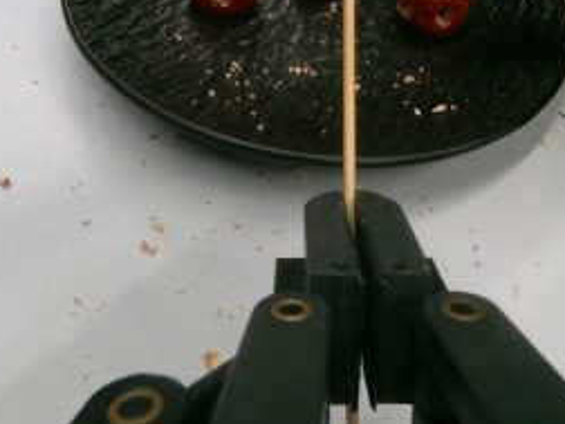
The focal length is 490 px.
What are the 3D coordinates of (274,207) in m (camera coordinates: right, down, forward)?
(-0.002, -0.002, 0.164)

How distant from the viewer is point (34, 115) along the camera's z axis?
17.9 centimetres

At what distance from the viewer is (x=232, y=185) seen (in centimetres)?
16.7

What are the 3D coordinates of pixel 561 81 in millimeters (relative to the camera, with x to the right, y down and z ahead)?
(103, -48, 175)

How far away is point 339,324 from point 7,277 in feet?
0.36

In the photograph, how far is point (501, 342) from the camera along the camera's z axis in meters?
0.06

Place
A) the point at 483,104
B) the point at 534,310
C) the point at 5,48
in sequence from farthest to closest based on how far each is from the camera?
the point at 5,48 → the point at 483,104 → the point at 534,310

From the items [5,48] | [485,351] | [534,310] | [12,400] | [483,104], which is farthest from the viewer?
[5,48]

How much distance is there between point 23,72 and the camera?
19.0 centimetres

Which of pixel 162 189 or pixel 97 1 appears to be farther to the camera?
pixel 97 1

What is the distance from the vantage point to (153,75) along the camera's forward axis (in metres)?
0.17

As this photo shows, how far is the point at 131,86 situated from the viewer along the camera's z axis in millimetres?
157

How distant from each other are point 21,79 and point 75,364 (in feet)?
0.38

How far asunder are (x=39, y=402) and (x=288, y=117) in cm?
11.0

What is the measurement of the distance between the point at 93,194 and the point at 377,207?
10.5 cm

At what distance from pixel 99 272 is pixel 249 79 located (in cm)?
8.5

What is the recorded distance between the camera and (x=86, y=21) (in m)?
0.17

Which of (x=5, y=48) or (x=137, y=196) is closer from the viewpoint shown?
(x=137, y=196)

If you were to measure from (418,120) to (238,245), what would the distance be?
0.07 meters

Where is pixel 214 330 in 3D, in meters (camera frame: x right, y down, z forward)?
(-0.019, 0.034, 0.140)

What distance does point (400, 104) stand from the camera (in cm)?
17.5

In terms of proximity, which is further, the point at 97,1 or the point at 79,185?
the point at 97,1

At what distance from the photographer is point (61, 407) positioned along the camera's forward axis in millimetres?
127
